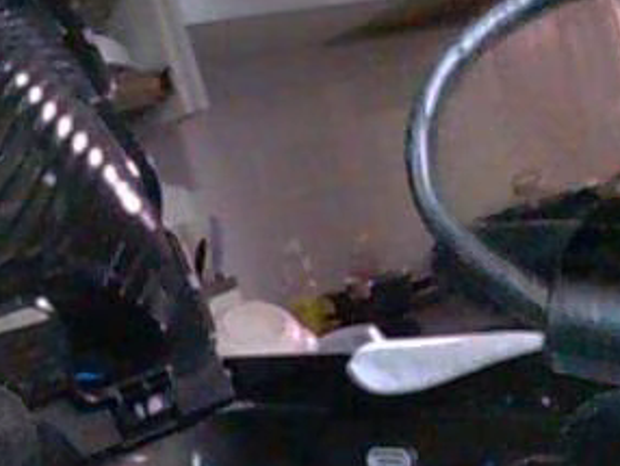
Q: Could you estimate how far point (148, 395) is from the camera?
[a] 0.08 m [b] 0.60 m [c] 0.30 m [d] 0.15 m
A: b
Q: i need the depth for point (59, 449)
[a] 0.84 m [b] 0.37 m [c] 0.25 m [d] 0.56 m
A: d
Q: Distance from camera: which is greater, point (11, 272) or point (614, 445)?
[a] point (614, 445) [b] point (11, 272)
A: b
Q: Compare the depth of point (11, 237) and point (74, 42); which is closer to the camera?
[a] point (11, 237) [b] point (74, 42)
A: a
